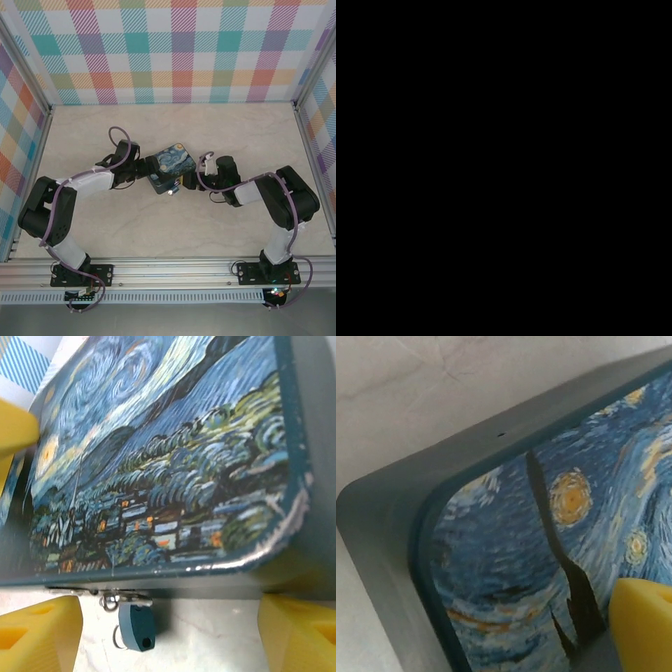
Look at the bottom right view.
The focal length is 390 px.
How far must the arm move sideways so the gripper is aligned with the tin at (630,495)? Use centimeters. right by 4.5
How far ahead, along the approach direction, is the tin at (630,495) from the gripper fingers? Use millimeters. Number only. 14
